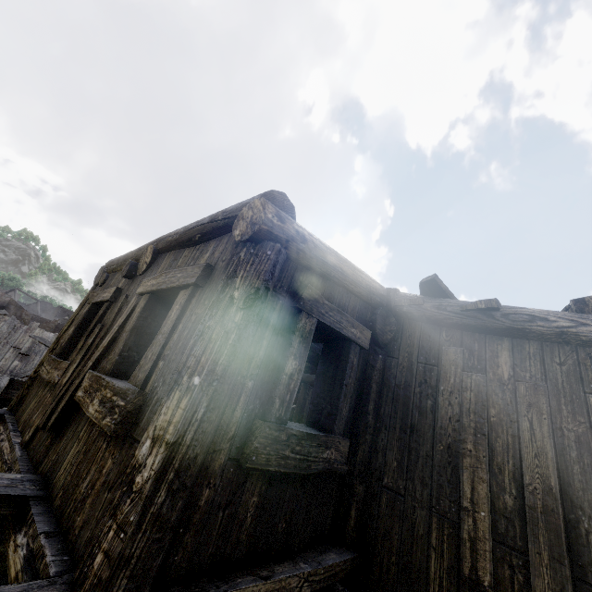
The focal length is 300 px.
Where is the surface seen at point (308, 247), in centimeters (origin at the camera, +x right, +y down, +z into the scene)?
(12, -46, 278)

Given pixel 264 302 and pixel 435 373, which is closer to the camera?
pixel 264 302

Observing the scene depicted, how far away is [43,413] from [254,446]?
2.91m

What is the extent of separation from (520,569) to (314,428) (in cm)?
181

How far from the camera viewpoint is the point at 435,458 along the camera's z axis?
9.38 feet

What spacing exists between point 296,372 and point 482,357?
2.02 metres

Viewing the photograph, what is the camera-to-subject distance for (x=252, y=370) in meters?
2.28

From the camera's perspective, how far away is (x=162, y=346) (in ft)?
7.75

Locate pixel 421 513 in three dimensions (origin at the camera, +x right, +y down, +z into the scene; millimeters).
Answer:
(1140, 1982, 2693)

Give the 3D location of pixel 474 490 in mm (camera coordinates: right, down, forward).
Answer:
(1524, 1666, 2533)

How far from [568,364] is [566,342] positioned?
21 cm

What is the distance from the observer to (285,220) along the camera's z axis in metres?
2.58

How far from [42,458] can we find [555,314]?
5.10 m

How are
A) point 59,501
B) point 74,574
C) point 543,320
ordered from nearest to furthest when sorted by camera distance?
1. point 74,574
2. point 59,501
3. point 543,320

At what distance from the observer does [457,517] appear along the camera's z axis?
2.52 meters

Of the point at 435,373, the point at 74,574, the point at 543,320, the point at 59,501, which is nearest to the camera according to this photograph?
the point at 74,574

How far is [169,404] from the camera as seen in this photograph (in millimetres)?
1855

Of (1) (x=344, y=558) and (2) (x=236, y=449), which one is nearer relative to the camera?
(2) (x=236, y=449)

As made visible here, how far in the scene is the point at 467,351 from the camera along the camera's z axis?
127 inches

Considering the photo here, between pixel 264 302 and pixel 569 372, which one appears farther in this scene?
pixel 569 372

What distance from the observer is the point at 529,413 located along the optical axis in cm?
260

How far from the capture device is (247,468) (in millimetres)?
2043

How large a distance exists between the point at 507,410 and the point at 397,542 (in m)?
1.57
